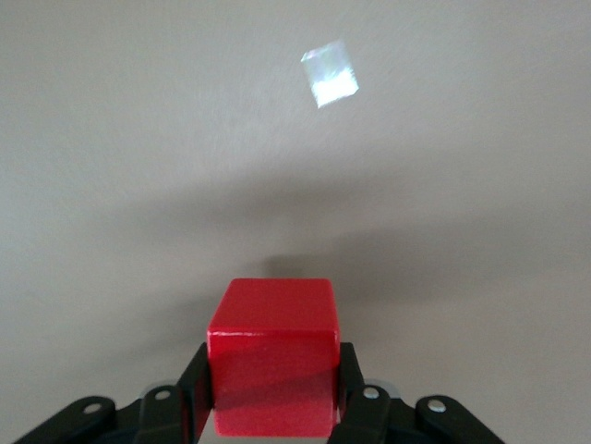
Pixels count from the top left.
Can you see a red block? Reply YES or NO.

YES

